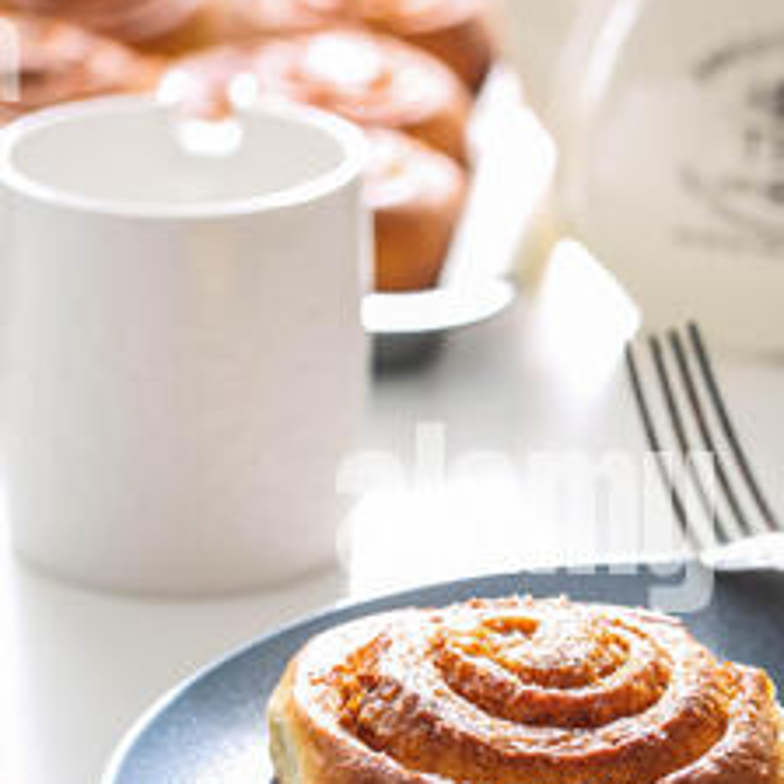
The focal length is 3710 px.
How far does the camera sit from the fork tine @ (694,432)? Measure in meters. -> 0.937 m
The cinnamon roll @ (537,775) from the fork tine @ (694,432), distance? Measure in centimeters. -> 27.1 cm
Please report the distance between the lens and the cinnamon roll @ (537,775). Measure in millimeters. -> 679 mm
